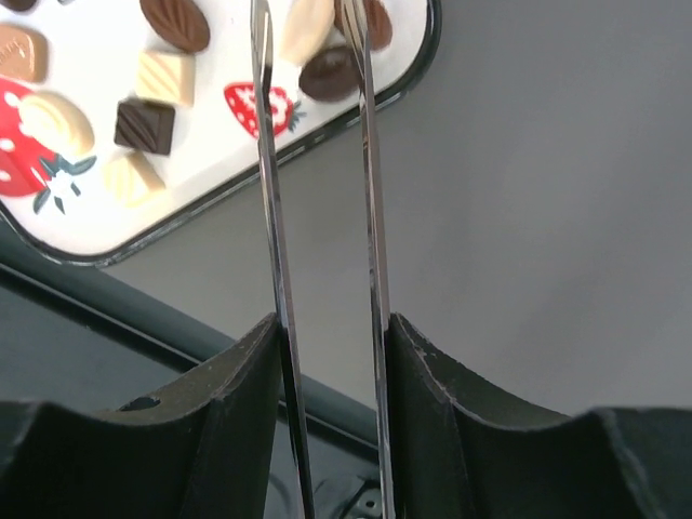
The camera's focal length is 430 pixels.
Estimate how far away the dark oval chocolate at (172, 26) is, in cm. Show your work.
Physical size ≈ 2.8 cm
Edges: (151, 26), (208, 26)
Size in pixels = 208 - 151 = 57 px
Depth = focal length × physical size / size in pixels = 430 × 2.8 / 57 = 21.1 cm
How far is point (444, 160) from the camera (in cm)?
24.5
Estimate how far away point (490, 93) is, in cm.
23.4
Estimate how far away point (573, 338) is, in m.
0.28
